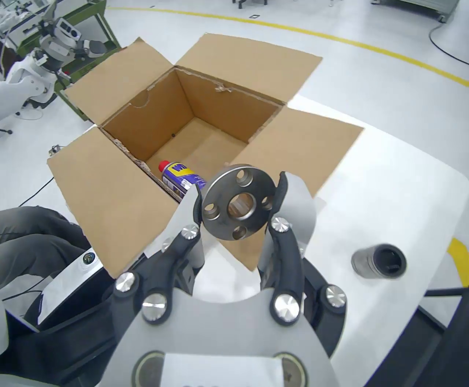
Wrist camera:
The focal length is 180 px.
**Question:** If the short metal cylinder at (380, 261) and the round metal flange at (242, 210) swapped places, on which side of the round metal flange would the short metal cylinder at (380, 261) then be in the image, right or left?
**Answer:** left

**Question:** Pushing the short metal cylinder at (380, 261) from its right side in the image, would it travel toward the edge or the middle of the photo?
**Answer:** the middle

